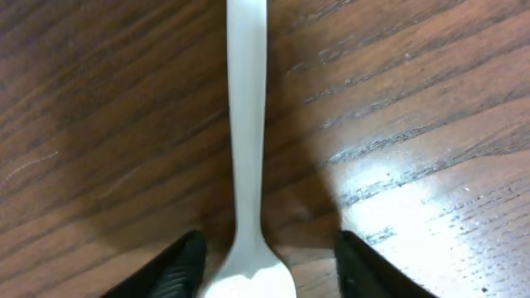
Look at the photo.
[request] Plotting raw top-origin pixel (x, y) centers on a standard y-up chart, which point sits nearer the chart's top, the spoon at column 252, row 276 or the thin white utensil handle at column 242, row 94?
[reply] the spoon
[request] If a banner gradually covered the image from the bottom up, which of the thin white utensil handle at column 242, row 94 or the spoon at column 252, row 276 would be hidden first?
[reply] the spoon
